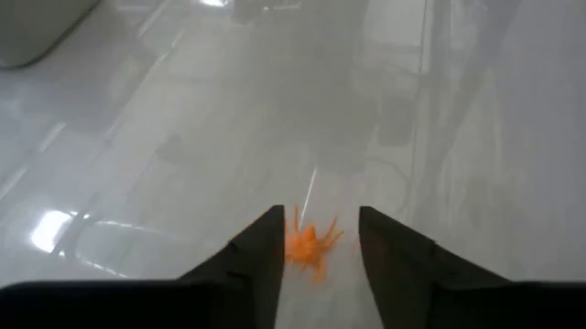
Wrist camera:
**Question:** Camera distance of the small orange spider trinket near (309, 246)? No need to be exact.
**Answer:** 132 mm.

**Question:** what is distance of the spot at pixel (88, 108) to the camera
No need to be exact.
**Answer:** 206 mm.

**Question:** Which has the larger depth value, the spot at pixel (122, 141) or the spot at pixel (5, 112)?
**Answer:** The spot at pixel (5, 112).

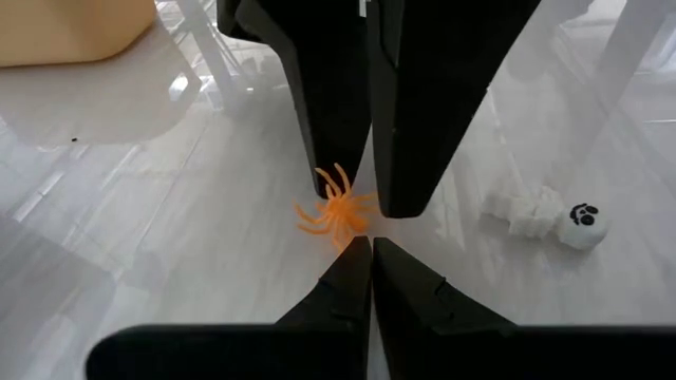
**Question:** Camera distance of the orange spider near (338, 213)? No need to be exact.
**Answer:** 117 mm.

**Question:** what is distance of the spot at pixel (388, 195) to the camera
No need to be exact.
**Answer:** 85 mm.

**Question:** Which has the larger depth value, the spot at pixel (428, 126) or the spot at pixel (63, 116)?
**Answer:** The spot at pixel (63, 116).

